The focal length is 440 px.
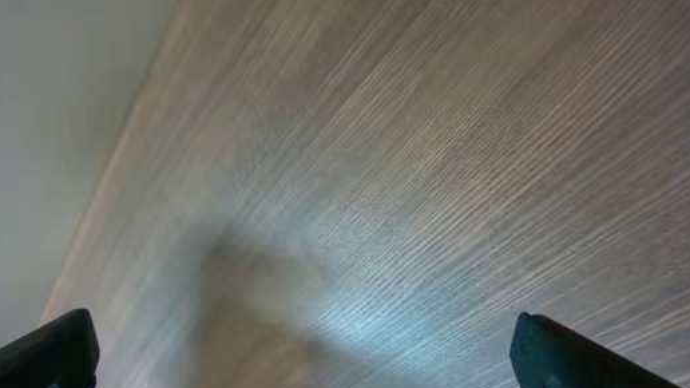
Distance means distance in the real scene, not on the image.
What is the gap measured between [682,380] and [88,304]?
0.68 meters

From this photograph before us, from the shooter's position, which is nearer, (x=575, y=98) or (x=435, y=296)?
(x=575, y=98)

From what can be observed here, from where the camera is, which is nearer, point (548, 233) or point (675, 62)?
point (675, 62)

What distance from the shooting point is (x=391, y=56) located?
1.018 ft

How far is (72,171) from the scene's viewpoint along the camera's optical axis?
0.54m

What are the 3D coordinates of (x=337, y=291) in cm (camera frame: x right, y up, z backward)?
(-0.6, -7.7, -35.1)

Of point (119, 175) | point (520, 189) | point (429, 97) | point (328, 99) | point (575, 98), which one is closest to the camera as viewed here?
point (575, 98)

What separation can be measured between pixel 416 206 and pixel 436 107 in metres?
0.07

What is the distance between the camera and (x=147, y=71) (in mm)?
490

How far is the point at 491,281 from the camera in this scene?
0.921 ft

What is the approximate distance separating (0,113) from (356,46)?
0.37 metres

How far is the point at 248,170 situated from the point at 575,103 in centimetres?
27.1

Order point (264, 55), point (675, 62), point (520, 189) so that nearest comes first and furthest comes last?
point (675, 62) < point (520, 189) < point (264, 55)

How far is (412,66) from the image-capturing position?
0.30 metres

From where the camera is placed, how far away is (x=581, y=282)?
9.93 inches

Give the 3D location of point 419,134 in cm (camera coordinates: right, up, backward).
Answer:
(5.1, 4.1, -30.2)

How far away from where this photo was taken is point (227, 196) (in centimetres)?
42.3

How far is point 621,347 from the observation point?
0.24 metres

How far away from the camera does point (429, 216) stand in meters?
0.30

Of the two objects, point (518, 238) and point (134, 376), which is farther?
point (134, 376)

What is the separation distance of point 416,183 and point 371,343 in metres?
0.13

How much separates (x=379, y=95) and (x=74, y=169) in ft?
1.43

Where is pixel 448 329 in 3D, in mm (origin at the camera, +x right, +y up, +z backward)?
(69, -90, -299)
